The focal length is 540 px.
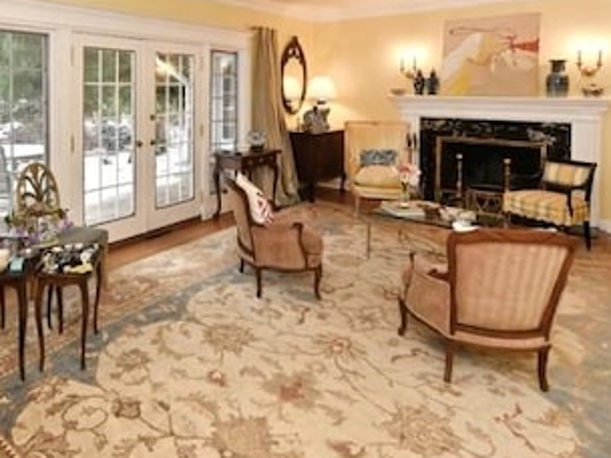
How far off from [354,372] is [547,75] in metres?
5.08

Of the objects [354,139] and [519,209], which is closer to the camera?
[519,209]

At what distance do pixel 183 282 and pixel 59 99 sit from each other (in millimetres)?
1968

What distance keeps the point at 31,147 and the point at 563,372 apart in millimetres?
4135

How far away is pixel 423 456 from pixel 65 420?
1598 mm

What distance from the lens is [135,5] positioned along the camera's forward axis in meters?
5.04

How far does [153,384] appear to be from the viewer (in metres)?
2.79

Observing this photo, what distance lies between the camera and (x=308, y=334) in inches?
141

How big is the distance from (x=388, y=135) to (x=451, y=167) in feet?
3.25

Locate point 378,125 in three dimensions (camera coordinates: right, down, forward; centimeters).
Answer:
(83, -131, 704)

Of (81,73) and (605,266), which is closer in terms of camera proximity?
(81,73)

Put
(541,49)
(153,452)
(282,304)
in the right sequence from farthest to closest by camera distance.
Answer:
(541,49) → (282,304) → (153,452)

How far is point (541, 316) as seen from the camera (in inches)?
124

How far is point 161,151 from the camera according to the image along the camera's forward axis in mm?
5823

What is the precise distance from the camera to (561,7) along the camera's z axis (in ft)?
21.7

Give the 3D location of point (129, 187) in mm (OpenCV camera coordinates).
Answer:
(-1880, -438, 5435)

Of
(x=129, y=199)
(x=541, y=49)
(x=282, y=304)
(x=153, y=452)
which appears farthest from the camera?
(x=541, y=49)

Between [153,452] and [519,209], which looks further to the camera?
[519,209]

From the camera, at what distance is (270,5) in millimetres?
7055

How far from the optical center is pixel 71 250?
2.99 meters

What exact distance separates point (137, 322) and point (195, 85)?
3.56 meters

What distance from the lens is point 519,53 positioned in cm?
688

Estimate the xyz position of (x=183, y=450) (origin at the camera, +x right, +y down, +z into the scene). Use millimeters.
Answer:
(-542, 956, 2313)
